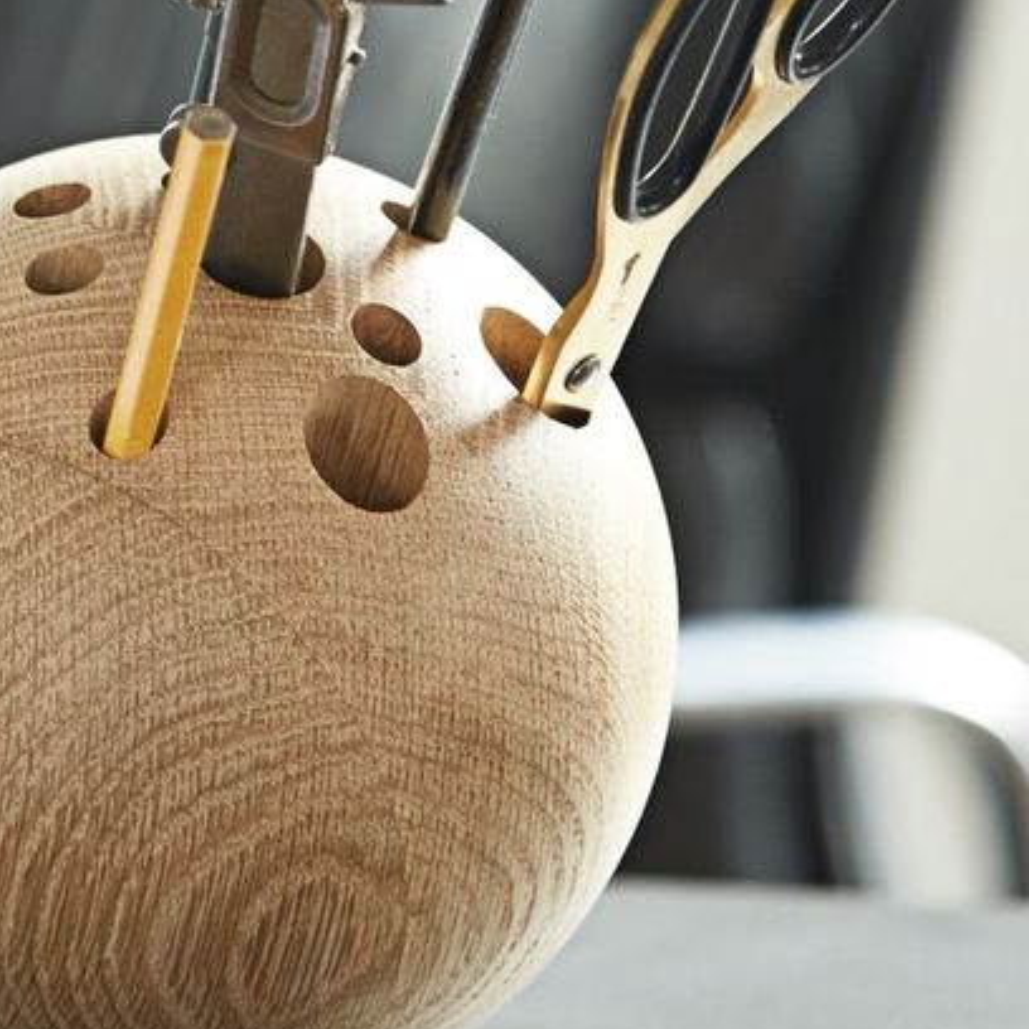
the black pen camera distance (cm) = 88.8
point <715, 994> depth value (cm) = 103.8
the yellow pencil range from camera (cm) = 86.4
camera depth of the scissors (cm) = 91.0
